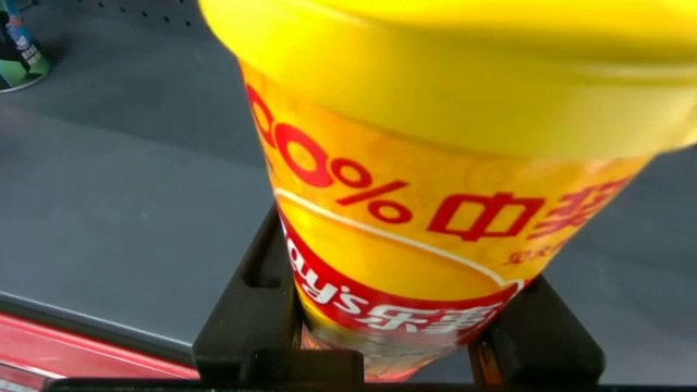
How far away does the spot at pixel <171, 45> sit from the point where this was shot? Tell me briefly. The distance from the camera to the spot at pixel <171, 45> is 37.6cm.
How far is the spot at pixel <645, 240> to the spot at pixel <68, 75>? Tell me briefly. The distance from the spot at pixel <645, 240> to the spot at pixel <68, 75> is 51.9cm.
how far away is the spot at pixel <222, 54> from the camera in this shot
Tell me briefly. The distance between the lens and the spot at pixel <222, 54> is 37.3cm.
Find the depth of the spot at pixel <68, 75>. Tell me briefly. The spot at pixel <68, 75> has a depth from the camera of 33.0cm.
